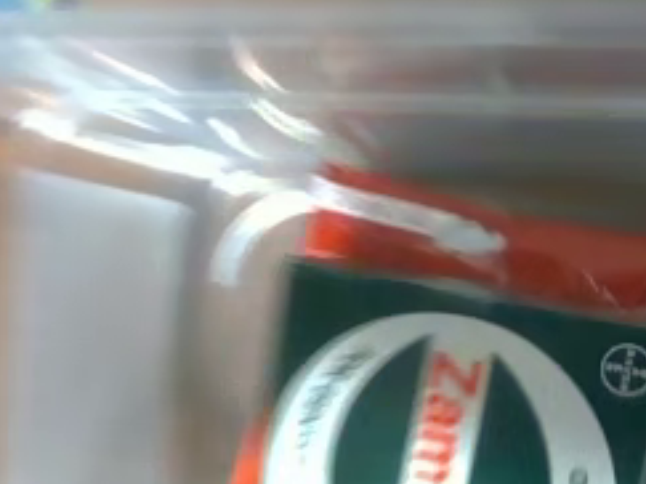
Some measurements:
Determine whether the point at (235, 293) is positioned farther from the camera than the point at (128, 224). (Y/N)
Y
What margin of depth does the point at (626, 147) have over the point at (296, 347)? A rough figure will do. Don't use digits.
thirty-eight millimetres
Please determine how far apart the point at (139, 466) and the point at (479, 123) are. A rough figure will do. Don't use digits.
one hundred eleven millimetres
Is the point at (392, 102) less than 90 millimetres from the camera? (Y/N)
N
